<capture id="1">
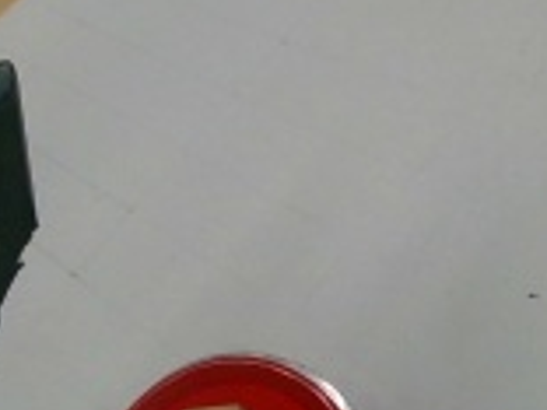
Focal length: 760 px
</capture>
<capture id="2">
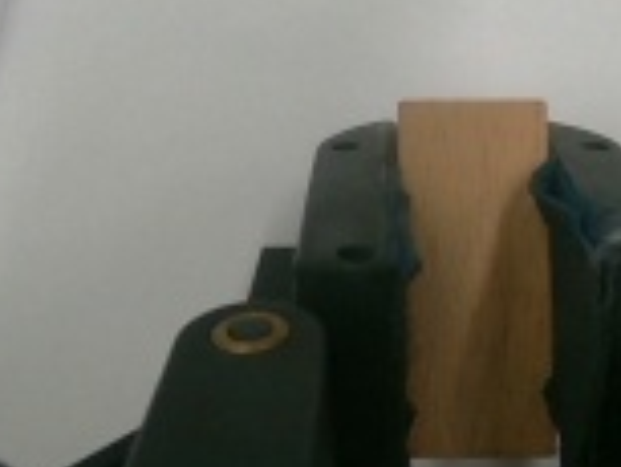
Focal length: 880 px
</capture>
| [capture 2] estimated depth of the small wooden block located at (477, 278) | 9.6 cm |
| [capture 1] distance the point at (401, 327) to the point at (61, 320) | 11.5 cm |
